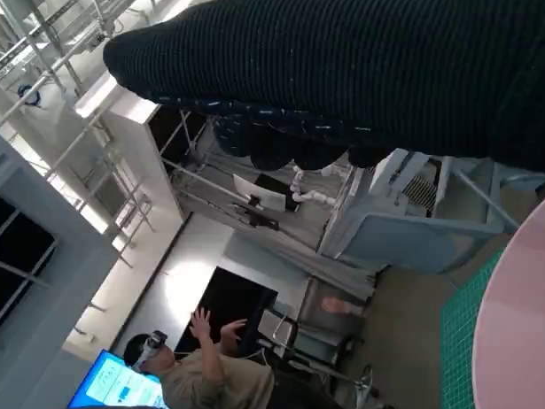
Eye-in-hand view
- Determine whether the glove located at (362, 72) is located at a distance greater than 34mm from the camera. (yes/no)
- yes
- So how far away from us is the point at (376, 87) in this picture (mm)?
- Looks like 72mm.
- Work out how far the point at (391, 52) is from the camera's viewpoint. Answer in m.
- Around 0.069m.
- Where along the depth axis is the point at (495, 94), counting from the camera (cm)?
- Roughly 6.4cm from the viewpoint.
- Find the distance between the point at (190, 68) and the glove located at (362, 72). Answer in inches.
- Looks like 1.6in.
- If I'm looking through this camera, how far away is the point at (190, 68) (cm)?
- Its depth is about 8.4cm.
